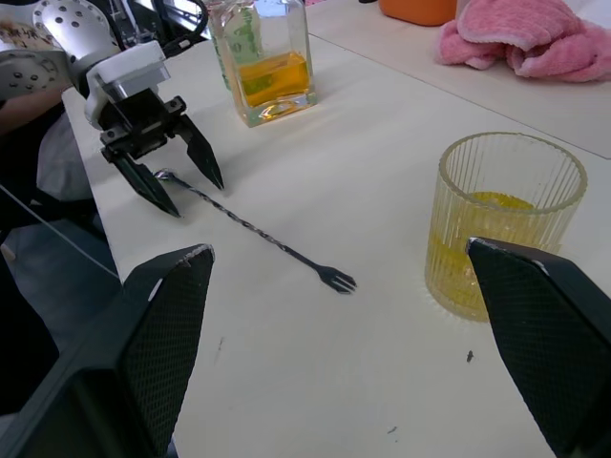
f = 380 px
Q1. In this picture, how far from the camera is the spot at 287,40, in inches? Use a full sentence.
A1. The depth of the spot at 287,40 is 15.1 in.

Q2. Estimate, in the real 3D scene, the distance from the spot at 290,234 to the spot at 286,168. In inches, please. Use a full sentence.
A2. Between the spot at 290,234 and the spot at 286,168, the distance is 3.4 in.

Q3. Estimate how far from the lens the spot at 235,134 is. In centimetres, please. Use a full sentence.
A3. Measured from the camera, the spot at 235,134 is 41.8 cm away.

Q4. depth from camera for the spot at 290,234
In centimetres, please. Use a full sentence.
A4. From the viewpoint of this photo, the spot at 290,234 is 29.8 cm away.

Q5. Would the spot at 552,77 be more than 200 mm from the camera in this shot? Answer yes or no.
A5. Yes.

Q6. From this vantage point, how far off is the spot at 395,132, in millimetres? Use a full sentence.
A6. In camera coordinates, the spot at 395,132 has a depth of 380 mm.

